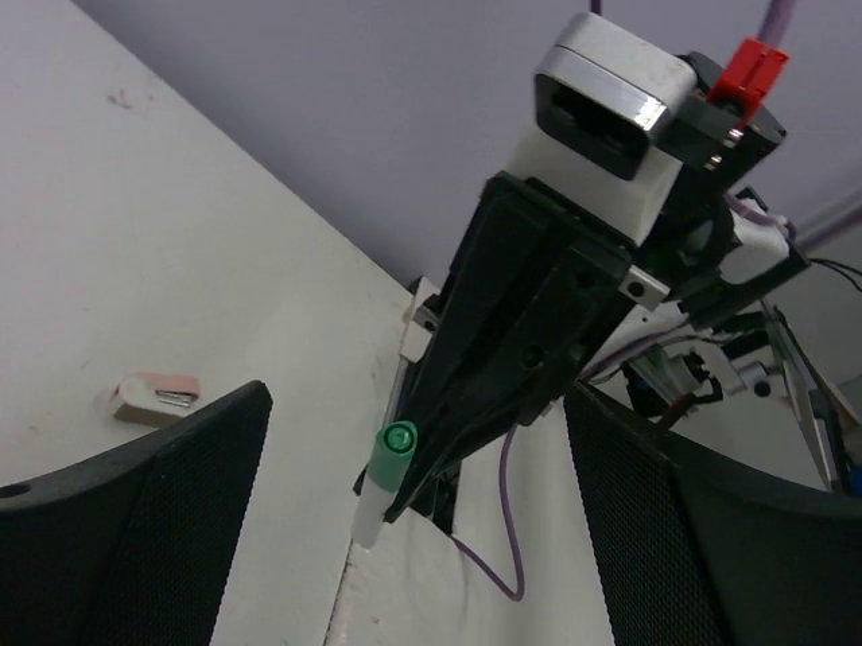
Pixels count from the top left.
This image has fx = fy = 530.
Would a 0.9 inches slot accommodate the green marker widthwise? Yes
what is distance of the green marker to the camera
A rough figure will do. Approximately 7 inches
